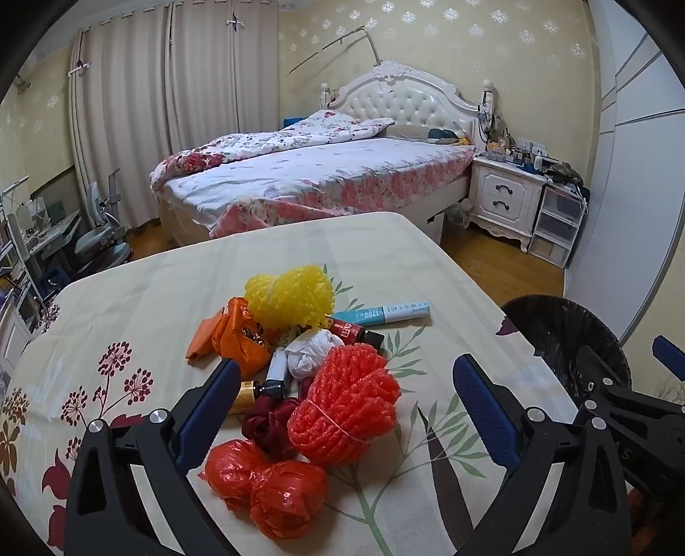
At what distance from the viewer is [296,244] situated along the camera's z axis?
0.377 metres

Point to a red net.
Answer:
(343, 406)

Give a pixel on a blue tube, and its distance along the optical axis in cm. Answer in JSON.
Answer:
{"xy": [385, 313], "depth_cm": 24.2}

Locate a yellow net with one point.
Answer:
[291, 295]

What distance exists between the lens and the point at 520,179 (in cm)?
131.3

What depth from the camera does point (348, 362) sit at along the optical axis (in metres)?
0.150

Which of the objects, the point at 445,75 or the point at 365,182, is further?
the point at 445,75

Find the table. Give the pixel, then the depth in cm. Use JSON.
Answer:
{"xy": [129, 299], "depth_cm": 28.6}

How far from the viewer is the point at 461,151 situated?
1413mm

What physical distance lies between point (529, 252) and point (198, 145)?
10.442 feet

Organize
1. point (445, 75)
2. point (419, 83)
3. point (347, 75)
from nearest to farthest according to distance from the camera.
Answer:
point (445, 75)
point (419, 83)
point (347, 75)

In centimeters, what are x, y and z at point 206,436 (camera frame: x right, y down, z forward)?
(-4.8, 5.2, 7.1)

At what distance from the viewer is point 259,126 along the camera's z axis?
2.573m

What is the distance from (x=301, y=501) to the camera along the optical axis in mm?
94

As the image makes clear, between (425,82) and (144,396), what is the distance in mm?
2504

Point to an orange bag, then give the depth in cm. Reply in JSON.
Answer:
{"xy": [233, 338], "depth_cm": 18.3}

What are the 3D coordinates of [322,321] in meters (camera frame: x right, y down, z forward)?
(-0.018, 0.025, 0.196)

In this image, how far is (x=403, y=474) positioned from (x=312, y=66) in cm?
349.1

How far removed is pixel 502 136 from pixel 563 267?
3.556 feet

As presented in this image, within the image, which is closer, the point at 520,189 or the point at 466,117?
the point at 520,189

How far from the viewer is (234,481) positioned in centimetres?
10.5

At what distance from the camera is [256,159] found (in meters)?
1.142
